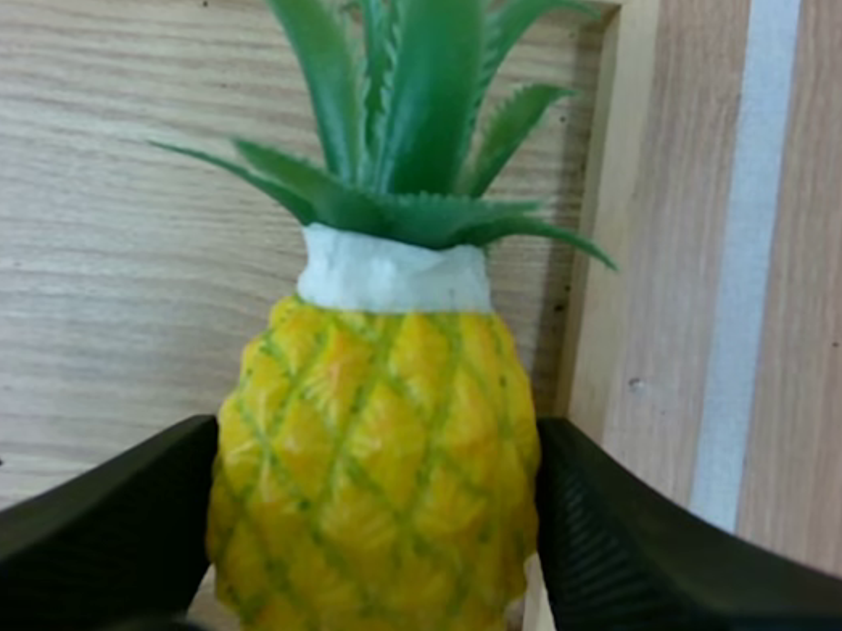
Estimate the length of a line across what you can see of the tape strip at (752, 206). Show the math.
True size ≈ 1.2 cm
Opposite edges: (728, 203), (776, 209)
Apparent size = √((776 - 728)² + (209 - 203)²) = 48 px
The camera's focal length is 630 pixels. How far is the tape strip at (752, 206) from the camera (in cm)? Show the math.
Distance = focal length · true size / apparent size = 630 · 1.2 / 48 = 15.8 cm
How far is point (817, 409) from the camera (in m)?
0.152
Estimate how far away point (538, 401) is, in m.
0.144
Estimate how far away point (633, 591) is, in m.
0.070
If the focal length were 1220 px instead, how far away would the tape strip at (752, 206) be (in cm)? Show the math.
Distance = focal length · true size / apparent size = 1220 · 1.2 / 48 = 30.5 cm
